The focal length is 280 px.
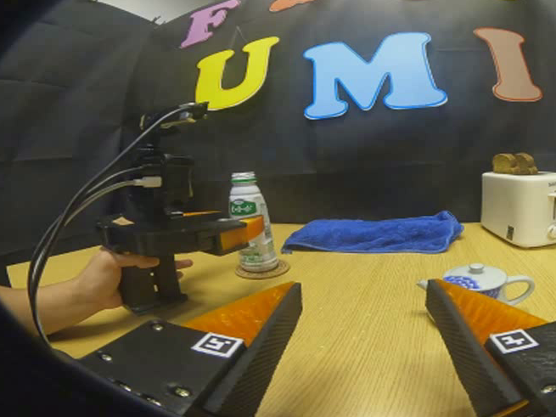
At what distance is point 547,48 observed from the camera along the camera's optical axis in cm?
30.6

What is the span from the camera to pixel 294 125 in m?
0.70

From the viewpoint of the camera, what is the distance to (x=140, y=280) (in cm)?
28.3

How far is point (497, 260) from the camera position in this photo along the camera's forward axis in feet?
1.02

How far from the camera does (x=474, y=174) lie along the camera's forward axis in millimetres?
503

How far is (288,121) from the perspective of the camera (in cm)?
70.9

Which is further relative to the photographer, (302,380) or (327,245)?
(327,245)

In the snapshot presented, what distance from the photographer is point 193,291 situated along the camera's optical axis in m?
0.38

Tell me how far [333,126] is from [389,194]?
0.804 feet

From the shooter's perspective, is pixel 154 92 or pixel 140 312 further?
pixel 154 92

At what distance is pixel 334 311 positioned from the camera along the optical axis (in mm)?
293

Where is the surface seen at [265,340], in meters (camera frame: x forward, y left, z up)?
(0.090, 0.008, -0.056)

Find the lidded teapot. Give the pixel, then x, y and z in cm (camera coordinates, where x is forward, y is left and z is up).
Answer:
(487, 280), at (17.3, -17.4, -7.7)

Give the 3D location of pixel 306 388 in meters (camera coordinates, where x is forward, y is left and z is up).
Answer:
(0.170, -0.010, -0.163)

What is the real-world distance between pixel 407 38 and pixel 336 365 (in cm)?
78.0

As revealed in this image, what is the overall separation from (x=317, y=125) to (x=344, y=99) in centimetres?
10.4

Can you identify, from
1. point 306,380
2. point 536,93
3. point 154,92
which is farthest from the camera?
point 154,92

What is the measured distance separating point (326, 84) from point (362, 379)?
0.71 metres
